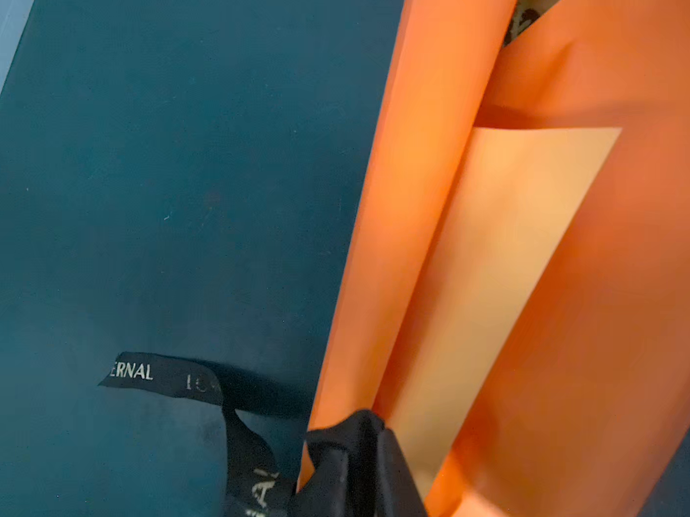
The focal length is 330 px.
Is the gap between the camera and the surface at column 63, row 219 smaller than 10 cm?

no

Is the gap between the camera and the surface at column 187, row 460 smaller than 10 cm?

no

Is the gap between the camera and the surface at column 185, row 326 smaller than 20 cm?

no

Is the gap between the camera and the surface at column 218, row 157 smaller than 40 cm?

yes

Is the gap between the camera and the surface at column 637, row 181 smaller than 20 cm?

yes

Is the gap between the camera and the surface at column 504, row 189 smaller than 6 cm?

no

